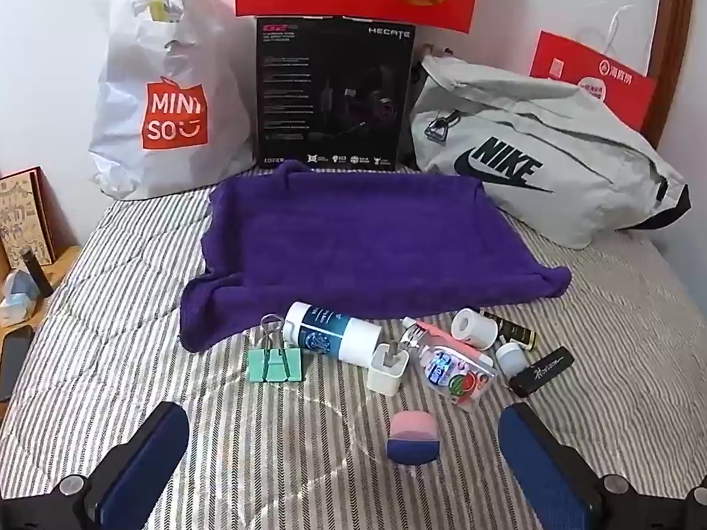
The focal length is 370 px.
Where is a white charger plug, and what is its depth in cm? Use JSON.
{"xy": [390, 366], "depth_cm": 27.3}
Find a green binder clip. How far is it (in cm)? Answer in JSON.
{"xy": [276, 360], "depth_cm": 28.6}
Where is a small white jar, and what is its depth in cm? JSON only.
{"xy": [511, 357], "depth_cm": 29.6}
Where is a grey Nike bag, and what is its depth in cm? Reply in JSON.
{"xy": [541, 159], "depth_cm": 40.9}
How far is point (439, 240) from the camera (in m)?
0.425
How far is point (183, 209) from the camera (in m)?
0.455
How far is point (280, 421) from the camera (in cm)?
26.4
